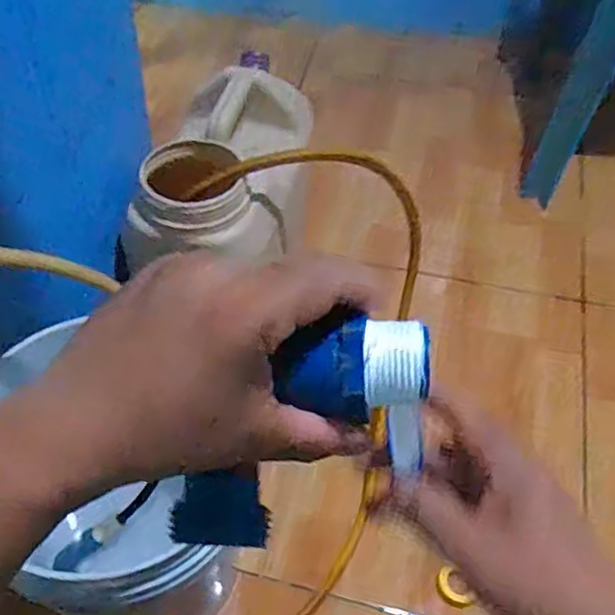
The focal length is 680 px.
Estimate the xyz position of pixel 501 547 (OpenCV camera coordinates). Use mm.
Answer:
(85, 107, 306)

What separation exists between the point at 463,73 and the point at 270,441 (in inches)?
56.35

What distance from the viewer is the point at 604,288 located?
1191 millimetres

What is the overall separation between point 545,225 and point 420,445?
3.309 ft

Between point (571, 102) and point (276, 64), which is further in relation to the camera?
point (276, 64)

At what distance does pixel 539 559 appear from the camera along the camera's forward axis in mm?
304

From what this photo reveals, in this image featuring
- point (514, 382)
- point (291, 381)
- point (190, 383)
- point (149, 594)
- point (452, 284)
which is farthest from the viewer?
point (452, 284)

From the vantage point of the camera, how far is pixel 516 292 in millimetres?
1174

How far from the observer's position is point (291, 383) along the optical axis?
0.266 metres

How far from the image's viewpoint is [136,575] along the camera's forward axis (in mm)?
540

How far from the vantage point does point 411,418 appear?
1.166ft

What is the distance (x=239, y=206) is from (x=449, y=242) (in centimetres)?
58.9

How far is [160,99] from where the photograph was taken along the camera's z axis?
139.1 cm

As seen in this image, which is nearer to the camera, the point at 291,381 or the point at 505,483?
the point at 291,381

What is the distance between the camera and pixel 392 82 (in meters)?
1.502

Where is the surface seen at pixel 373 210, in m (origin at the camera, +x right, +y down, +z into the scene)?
(0.110, -0.163, 1.250)

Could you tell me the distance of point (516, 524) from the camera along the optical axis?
311mm

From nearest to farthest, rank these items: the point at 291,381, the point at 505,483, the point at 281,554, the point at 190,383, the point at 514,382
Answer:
the point at 190,383 < the point at 291,381 < the point at 281,554 < the point at 505,483 < the point at 514,382

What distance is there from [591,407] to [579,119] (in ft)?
1.598

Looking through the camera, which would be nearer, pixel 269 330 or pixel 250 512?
pixel 269 330

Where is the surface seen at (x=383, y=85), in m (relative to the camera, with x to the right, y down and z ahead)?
(0.147, -0.448, 1.498)

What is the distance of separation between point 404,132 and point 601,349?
58.4cm

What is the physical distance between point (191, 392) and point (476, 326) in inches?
37.60
